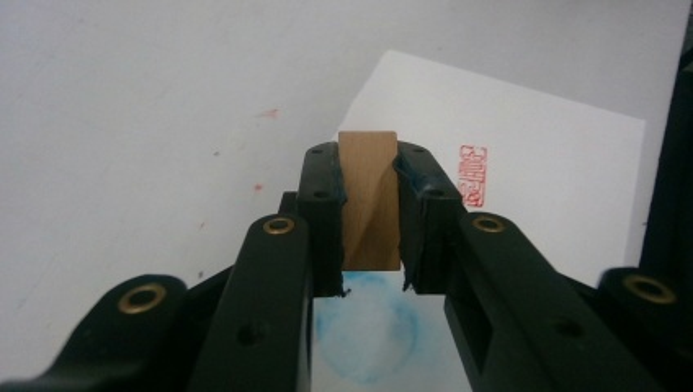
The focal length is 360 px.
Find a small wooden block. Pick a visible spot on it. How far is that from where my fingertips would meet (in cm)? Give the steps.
Where the fingertips would meet: at (362, 180), depth ~ 10.8 cm
Small wooden block: at (366, 147), depth ~ 10.0 cm
Ahead = object depth - fingertip depth = 10.0 - 10.8 = -0.8 cm
Right of the fingertips ~ 0.1 cm
Down from the fingertips ~ -0.9 cm
Straight-line distance = sqrt(ahead**2 + right**2 + down**2) = sqrt((-0.8)**2 + 0.1**2 + (-0.9)**2) = 1.2 cm
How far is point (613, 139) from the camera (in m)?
0.18
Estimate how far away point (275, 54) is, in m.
0.21
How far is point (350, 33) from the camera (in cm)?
21.1
